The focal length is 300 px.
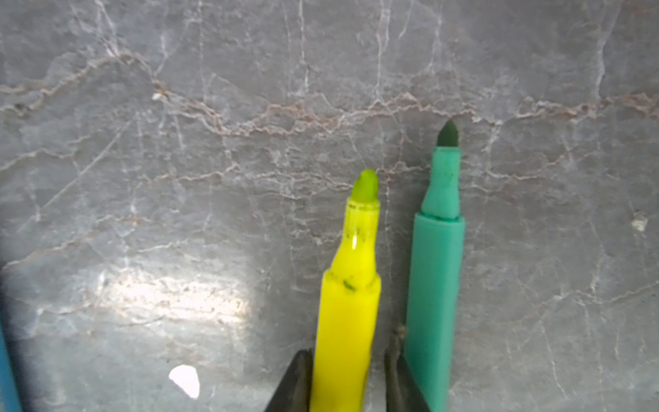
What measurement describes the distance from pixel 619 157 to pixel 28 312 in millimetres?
195

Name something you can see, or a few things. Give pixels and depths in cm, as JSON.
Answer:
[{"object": "uncapped yellow pen", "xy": [352, 301], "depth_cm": 7.6}, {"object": "uncapped green pen", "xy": [434, 265], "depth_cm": 8.5}]

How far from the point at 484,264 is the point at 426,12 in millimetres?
77

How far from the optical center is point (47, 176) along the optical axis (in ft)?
0.300

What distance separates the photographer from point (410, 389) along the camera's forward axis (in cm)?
7.8

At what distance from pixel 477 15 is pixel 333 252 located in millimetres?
80

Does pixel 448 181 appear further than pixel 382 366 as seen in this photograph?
No

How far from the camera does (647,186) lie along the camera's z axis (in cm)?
9.5

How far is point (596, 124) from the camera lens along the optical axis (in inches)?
3.58

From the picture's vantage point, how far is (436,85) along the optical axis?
3.46 inches

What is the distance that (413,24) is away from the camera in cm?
8.5

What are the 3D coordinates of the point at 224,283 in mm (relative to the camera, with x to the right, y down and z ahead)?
(-33, 23, 99)

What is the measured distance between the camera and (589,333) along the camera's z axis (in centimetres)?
10.5

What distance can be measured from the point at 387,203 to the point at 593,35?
0.079 meters

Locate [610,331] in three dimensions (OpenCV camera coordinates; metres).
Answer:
(0.103, 0.043, 0.105)

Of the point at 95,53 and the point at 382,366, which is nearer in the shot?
the point at 95,53

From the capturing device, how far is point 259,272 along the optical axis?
9.8 centimetres
